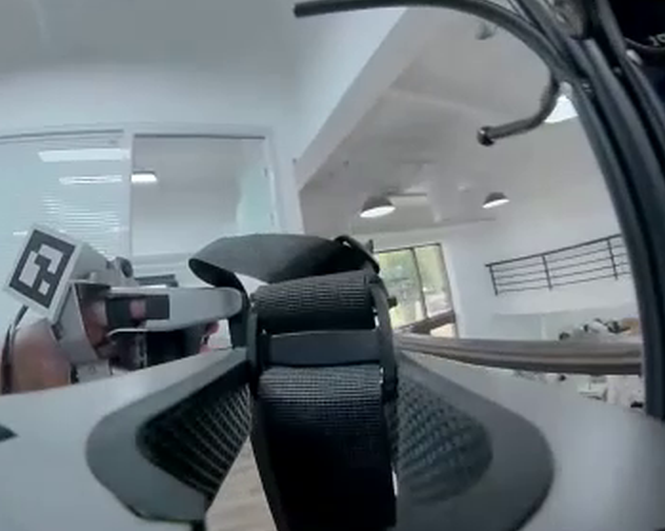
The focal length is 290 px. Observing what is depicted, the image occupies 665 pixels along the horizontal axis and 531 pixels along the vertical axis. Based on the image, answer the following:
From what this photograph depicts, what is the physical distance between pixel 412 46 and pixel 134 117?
1.661 metres

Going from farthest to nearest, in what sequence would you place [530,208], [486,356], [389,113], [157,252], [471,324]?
1. [471,324]
2. [530,208]
3. [389,113]
4. [157,252]
5. [486,356]

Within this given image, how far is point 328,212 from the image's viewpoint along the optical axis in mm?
4820

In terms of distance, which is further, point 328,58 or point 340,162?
point 340,162

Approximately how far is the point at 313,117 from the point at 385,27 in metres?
0.783

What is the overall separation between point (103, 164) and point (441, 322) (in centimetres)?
650.2

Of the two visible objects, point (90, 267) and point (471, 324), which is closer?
point (90, 267)

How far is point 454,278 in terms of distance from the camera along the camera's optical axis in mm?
6321

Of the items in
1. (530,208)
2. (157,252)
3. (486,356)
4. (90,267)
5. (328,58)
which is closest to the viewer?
(90,267)

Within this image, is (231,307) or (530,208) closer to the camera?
(231,307)

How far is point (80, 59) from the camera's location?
48.98 inches

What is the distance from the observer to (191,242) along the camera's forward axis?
163.3 centimetres

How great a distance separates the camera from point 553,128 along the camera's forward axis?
14.381 feet

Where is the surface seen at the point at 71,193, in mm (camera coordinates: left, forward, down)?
(1477, 1240, -356)

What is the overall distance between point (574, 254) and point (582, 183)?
1.399 metres

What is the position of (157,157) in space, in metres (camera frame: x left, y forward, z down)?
(1.120, 1.557, -0.663)

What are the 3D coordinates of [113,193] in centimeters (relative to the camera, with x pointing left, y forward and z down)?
(124.6, 134.8, -37.3)

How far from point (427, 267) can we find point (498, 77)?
171.86 inches

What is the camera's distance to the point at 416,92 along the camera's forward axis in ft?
10.400

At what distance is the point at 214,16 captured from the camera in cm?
165.5

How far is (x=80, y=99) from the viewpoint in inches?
49.73

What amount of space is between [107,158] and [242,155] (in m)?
0.865

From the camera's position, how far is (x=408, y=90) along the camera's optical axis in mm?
3118
